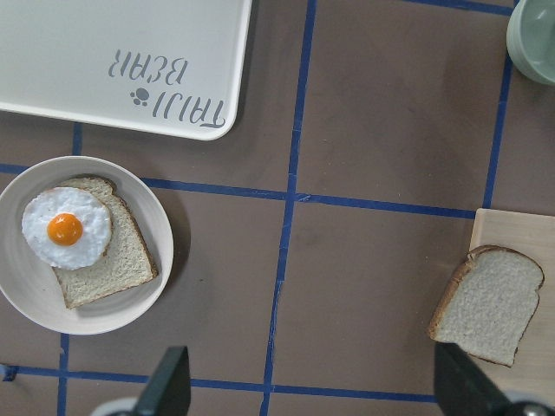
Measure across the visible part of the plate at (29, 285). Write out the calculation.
Physical span ≈ 20.0 cm
Opposite edges: (86, 157), (86, 334)
Apparent span = 334 - 157 = 177 px
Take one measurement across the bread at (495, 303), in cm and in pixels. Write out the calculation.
Physical span ≈ 10.7 cm
Opposite edges: (448, 284), (529, 318)
Apparent span = √((529 - 448)² + (318 - 284)²) = 88 px
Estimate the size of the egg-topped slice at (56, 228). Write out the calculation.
Physical span ≈ 9.5 cm
Opposite edges: (22, 228), (111, 228)
Apparent span = 111 - 22 = 89 px
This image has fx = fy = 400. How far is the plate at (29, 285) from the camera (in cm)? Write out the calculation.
Depth = focal length · physical span / apparent span = 400 · 20.0 / 177 = 45.2 cm
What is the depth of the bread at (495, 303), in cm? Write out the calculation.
Depth = focal length · physical span / apparent span = 400 · 10.7 / 88 = 48.6 cm
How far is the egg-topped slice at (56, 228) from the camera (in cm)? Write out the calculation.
Depth = focal length · physical span / apparent span = 400 · 9.5 / 89 = 42.7 cm
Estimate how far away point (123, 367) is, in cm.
48.2
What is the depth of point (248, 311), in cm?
48.2
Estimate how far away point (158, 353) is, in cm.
48.3
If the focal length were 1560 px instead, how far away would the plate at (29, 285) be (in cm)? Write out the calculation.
Depth = focal length · physical span / apparent span = 1560 · 20.0 / 177 = 176.3 cm
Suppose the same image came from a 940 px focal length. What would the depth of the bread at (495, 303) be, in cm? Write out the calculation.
Depth = focal length · physical span / apparent span = 940 · 10.7 / 88 = 114.3 cm
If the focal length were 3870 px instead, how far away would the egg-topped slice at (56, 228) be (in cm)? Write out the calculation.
Depth = focal length · physical span / apparent span = 3870 · 9.5 / 89 = 413.1 cm
